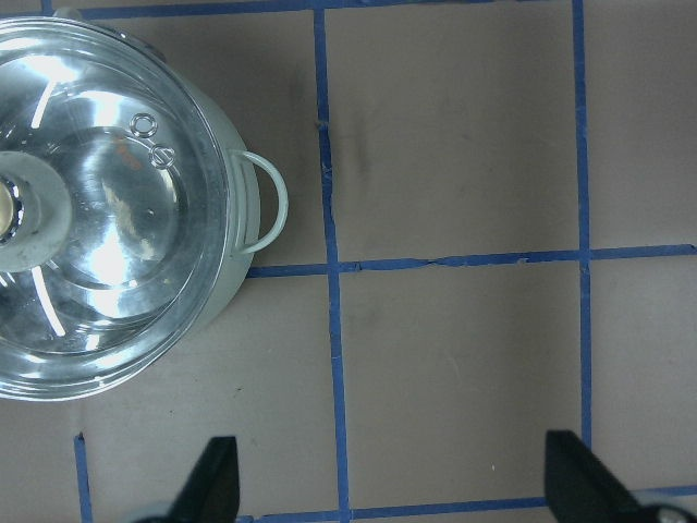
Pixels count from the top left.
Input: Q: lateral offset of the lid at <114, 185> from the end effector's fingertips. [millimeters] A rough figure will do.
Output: Left by 200 millimetres
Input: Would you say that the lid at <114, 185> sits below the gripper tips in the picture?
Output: No
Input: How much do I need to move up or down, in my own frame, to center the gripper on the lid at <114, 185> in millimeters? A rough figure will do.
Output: Up by 96 millimetres
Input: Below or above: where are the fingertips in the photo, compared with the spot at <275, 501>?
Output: Above
